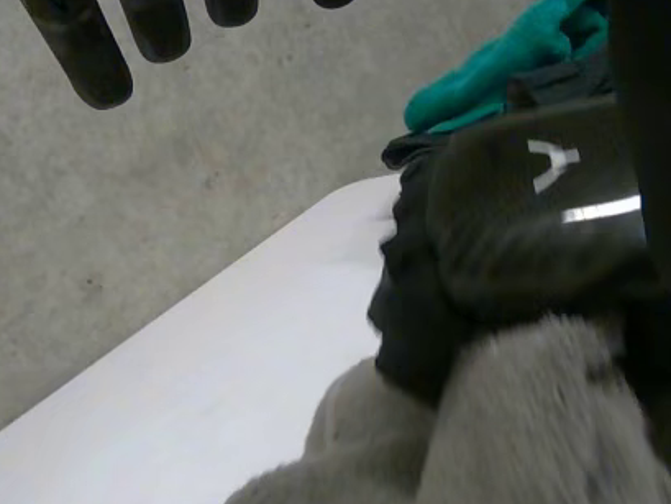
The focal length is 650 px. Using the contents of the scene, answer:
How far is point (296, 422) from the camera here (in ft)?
1.392

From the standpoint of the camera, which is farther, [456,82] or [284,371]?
[456,82]

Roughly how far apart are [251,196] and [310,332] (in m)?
0.375

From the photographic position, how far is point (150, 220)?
0.760 m

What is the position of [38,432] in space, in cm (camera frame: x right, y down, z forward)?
(-26.4, 16.0, 57.9)

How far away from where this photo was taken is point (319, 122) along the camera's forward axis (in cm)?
99.0

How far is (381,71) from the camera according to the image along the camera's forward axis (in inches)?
43.83

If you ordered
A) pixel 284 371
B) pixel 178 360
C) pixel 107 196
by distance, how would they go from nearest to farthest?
pixel 284 371
pixel 178 360
pixel 107 196

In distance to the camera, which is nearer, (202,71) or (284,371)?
(284,371)

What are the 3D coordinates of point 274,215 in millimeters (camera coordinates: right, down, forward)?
(-85, -51, 907)

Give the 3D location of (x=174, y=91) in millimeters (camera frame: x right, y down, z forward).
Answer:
(-198, -199, 796)

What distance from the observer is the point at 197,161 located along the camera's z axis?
2.680 feet

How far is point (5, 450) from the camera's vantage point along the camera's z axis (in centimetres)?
57.3

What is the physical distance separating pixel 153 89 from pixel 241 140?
0.142 meters

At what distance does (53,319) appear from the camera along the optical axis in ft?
2.197

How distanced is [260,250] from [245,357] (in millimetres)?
308

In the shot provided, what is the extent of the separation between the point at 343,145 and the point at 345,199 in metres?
0.148

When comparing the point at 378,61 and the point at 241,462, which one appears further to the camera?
the point at 378,61

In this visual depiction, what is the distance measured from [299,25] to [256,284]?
45.6 centimetres

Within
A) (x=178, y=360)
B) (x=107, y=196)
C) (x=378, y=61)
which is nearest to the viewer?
(x=178, y=360)

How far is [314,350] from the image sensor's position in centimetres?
51.0

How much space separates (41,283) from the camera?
663 millimetres

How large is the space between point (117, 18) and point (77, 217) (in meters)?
0.237
